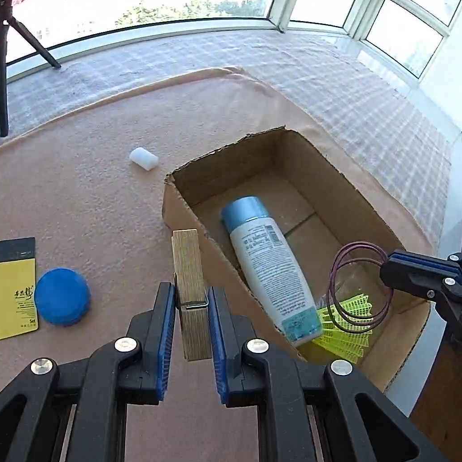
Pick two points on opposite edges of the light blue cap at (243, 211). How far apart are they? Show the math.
Physical size ≈ 4.1 cm
Opposite edges: (222, 221), (262, 204)
Size in the image = √((262 - 222)² + (221 - 204)²) = 43 px
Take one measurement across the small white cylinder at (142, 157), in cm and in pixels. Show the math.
Physical size ≈ 3.4 cm
Opposite edges: (131, 151), (157, 166)
Size in the image = √((157 - 131)² + (166 - 151)²) = 30 px
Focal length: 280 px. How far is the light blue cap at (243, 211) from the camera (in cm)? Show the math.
Distance = focal length · physical size / size in the image = 280 · 4.1 / 43 = 26.7 cm
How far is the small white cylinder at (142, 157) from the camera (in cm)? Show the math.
Distance = focal length · physical size / size in the image = 280 · 3.4 / 30 = 31.7 cm
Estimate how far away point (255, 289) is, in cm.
21.1
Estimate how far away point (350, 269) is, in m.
0.268
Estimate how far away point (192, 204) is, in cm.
27.5
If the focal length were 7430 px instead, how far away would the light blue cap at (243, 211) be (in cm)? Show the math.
Distance = focal length · physical size / size in the image = 7430 · 4.1 / 43 = 708.4 cm
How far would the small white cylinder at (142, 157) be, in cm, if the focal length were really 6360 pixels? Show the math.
Distance = focal length · physical size / size in the image = 6360 · 3.4 / 30 = 720.8 cm
